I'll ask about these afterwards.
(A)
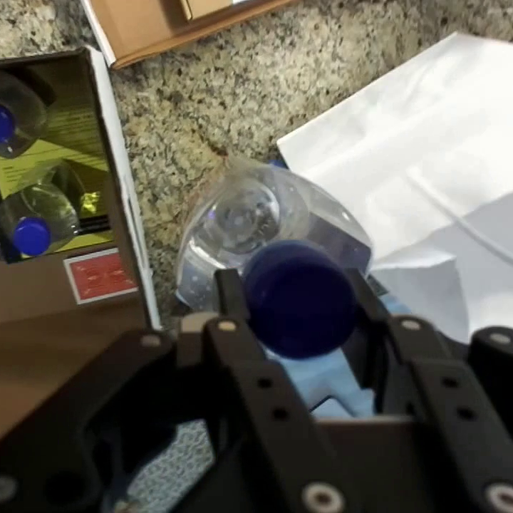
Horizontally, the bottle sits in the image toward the left.
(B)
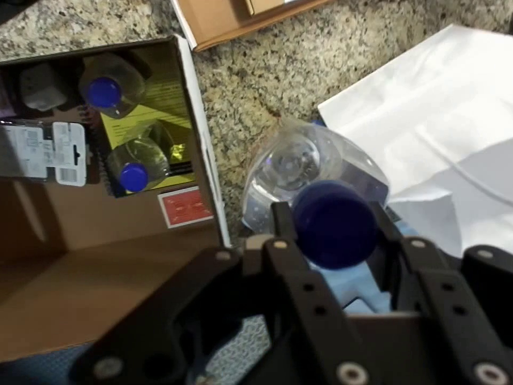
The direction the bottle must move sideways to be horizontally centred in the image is right.
